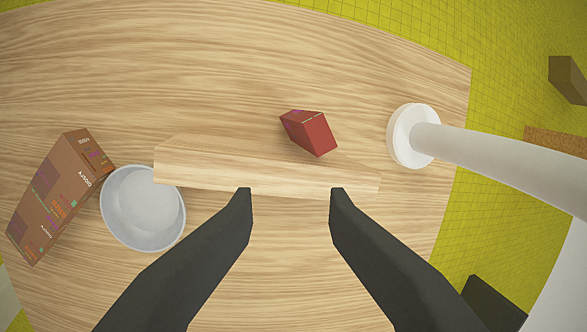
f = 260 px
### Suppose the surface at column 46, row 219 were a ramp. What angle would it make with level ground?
0 degrees

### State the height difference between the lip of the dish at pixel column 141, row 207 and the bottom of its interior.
3 cm

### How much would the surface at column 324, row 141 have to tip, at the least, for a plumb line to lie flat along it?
90 degrees

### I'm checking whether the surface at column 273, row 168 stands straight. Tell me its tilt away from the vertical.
90 degrees

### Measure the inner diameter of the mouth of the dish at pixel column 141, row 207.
10 cm

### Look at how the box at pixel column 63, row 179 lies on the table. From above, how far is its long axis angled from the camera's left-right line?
37 degrees

